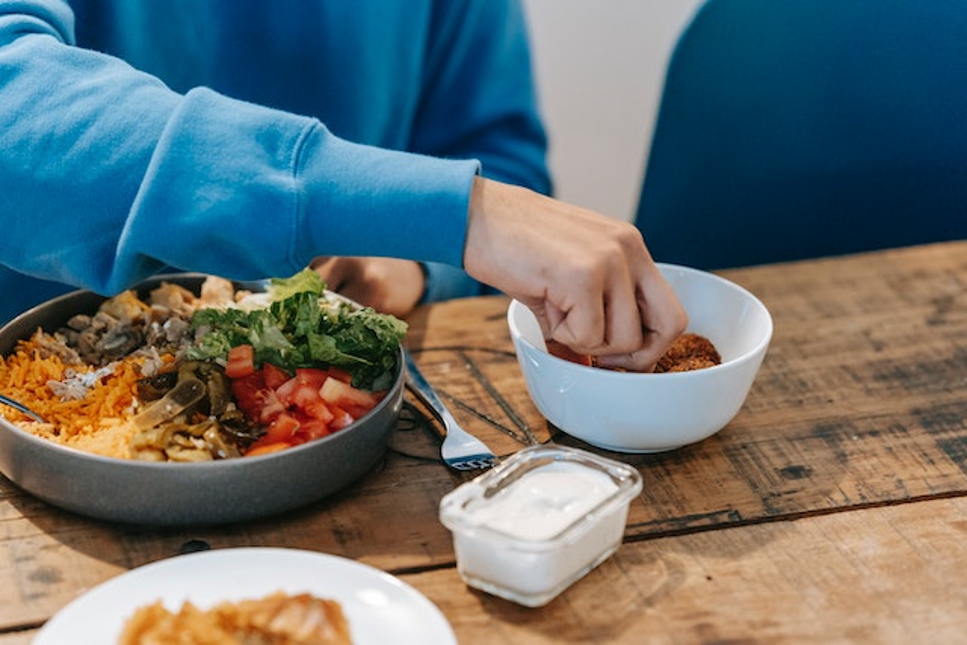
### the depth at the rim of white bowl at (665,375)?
~42.2 inches

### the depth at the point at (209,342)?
~43.0 inches

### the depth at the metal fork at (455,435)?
~44.2 inches

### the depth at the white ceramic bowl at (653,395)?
~42.5 inches

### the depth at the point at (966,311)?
~52.4 inches

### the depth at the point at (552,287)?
~41.4 inches

